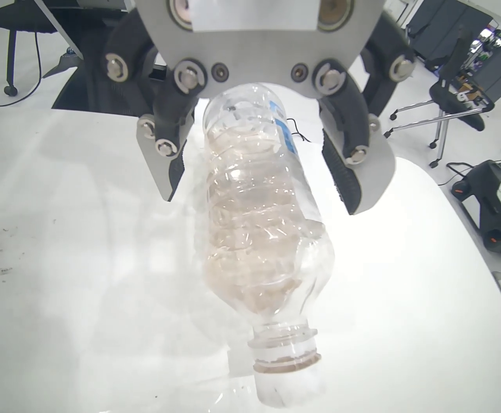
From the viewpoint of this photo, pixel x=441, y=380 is 12 cm away.
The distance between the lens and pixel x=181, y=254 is 12 cm.
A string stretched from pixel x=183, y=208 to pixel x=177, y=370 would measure 10 cm.
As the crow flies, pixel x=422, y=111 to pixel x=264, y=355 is 290 cm.
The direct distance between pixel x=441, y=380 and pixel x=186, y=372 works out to 18 cm.
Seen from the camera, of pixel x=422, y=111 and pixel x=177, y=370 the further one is pixel x=422, y=111.
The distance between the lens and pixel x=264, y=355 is 7 cm.
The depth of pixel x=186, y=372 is 9 cm.
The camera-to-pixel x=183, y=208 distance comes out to 14 cm.
